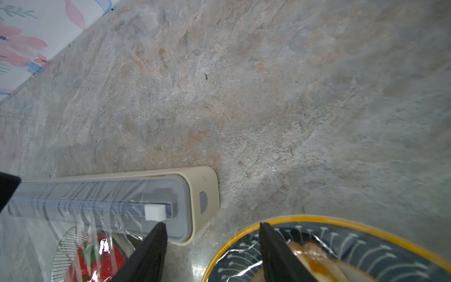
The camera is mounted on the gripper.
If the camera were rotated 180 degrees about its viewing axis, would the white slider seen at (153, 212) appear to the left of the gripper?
no
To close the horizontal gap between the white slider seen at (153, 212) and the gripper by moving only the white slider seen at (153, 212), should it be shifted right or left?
right
